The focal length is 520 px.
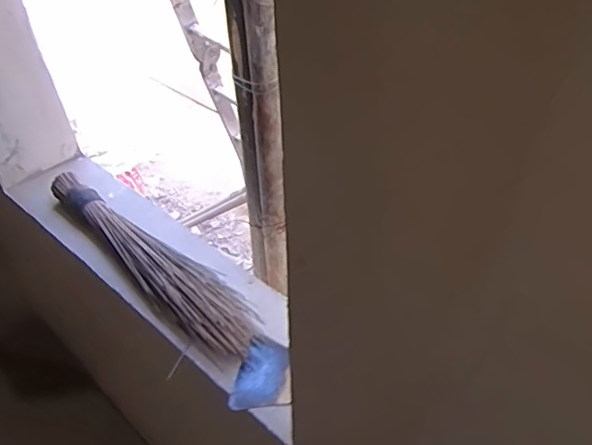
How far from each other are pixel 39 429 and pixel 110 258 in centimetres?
109.8

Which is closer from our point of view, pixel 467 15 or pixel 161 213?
pixel 467 15

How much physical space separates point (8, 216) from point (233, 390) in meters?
1.170

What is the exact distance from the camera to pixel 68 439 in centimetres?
166.7

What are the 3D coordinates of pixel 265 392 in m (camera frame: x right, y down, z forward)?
(-0.042, 0.234, 0.717)

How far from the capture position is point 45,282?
165.7 centimetres

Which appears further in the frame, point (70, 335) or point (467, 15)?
point (70, 335)

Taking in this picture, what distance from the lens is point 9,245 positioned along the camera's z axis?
1.602 meters

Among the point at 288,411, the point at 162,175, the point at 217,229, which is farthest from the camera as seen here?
the point at 162,175

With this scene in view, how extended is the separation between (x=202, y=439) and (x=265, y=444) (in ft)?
0.669

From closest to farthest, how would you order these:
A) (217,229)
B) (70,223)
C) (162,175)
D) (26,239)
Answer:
(70,223) < (26,239) < (217,229) < (162,175)

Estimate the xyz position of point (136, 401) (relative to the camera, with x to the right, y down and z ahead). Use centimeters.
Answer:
(-52.2, 58.5, 170.3)

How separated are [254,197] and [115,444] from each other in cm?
122.5

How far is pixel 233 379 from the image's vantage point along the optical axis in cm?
73.4

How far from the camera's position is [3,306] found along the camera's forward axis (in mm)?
1649

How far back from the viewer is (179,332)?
0.776 m

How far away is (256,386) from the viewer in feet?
2.382

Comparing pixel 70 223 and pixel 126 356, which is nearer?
pixel 70 223

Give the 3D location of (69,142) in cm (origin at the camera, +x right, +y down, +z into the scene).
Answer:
(-47.8, -16.8, 109.8)

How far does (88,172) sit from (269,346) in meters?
0.578

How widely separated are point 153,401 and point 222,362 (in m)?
1.100

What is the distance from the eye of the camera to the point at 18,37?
98.8 centimetres

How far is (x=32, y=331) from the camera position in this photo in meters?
1.672
